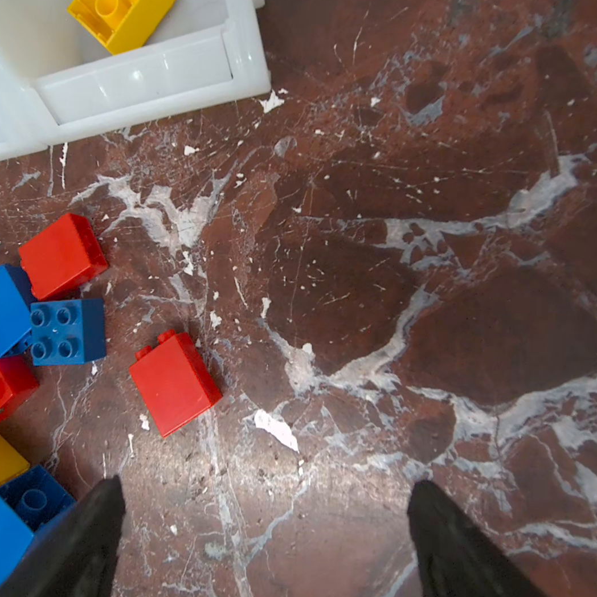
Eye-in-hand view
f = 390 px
Input: Which is safer from a crop that removes the bottom part of the photo, the blue brick at column 18, row 512 or the small blue lego at column 67, row 323?
Output: the small blue lego
Input: If every pixel's y were replaced by height minus y, which side would the blue brick at column 18, row 512 land on, left or right?
Output: left
Input: Trimming the picture strip by strip from its top, does the small blue lego at column 67, row 323 survive longer than the blue brick at column 18, row 512?
Output: no
Input: Taking max over x of the image's centre point and the small blue lego at column 67, row 323, which would be picked, the centre or the object?
Output: the centre
Input: Relative to the small blue lego at column 67, row 323, is steering to the right a move away from or toward it?
Output: away from
